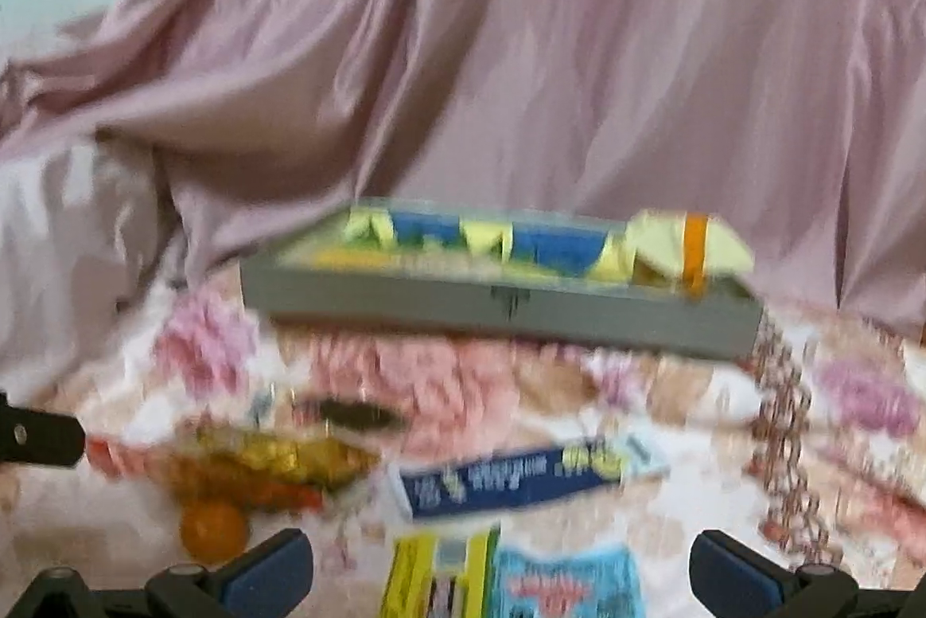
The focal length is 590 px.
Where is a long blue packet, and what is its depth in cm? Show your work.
Location: (529, 477)
Endpoints: (402, 499), (663, 456)
Span in the image = √((663 − 402)² + (499 − 456)²) = 265 px
Actual span ≈ 16.6 cm
Distance from the camera = focal length × actual span / span in the image = 590 × 16.6 / 265 = 37.0 cm
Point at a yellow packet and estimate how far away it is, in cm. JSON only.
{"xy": [433, 612], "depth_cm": 25.4}
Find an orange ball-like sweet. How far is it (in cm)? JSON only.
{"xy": [212, 529], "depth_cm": 27.3}
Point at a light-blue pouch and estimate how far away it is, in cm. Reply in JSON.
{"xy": [565, 600], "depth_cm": 27.2}
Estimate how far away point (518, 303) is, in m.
0.36
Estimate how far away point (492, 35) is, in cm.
59.3
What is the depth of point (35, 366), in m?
0.32
